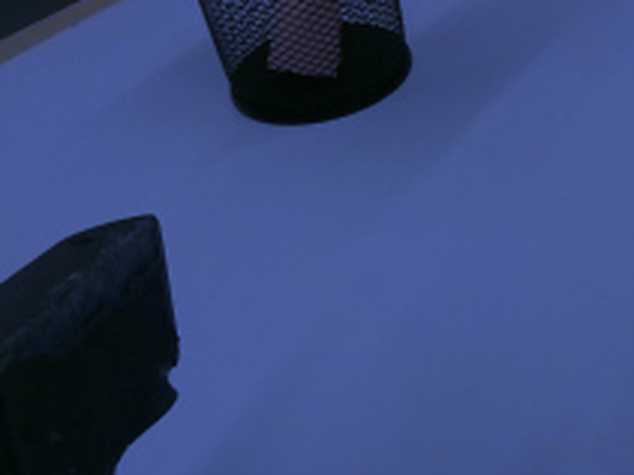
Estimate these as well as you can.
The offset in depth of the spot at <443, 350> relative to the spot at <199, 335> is -3 cm.
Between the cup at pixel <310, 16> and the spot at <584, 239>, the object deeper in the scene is the cup at pixel <310, 16>.
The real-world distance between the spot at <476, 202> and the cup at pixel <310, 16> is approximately 10 cm.
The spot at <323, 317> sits 19 cm from the camera.
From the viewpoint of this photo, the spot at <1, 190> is 29 cm away.
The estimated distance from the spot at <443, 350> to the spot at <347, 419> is 3 cm.
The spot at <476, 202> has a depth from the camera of 21 cm.
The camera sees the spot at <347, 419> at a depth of 16 cm.
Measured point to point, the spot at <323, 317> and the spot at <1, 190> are 17 cm apart.
